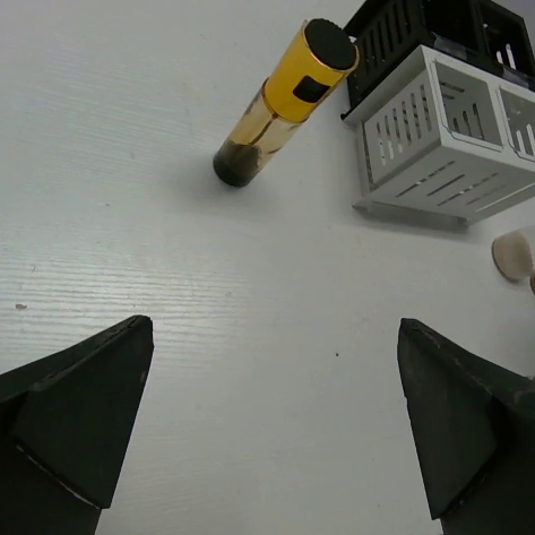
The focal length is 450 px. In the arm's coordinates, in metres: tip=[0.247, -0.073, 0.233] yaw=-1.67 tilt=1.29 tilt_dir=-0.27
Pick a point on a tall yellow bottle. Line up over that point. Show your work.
Tall yellow bottle: at (295, 85)
Where the gripper would land: (136, 388)
Gap right in the image ≈ 0.050 m
Gap up in the image ≈ 0.184 m
Image right, in the arm's axes = (cos(yaw), sin(yaw)) = (cos(-1.67), sin(-1.67)) = (-0.099, -0.995)
Image up, in the arm's axes = (-sin(yaw), cos(yaw)) = (0.995, -0.099)
Move = gap right * image right + gap up * image up = 0.050 * (-0.099, -0.995) + 0.184 * (0.995, -0.099) = (0.178, -0.068) m
Target = tip + move = (0.247, -0.073) + (0.178, -0.068) = (0.425, -0.141) m
Length of the move = sqrt(0.178^2 + (-0.068)^2) = 0.191 m
Lined up to begin with (within 0.02 m)? 0.191 >= 0.02, so no
